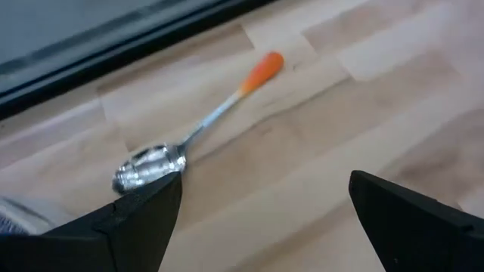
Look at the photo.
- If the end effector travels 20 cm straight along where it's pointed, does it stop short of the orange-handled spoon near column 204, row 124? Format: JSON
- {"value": false}
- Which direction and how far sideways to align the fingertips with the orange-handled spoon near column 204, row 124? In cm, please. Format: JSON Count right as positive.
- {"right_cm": -4.8}
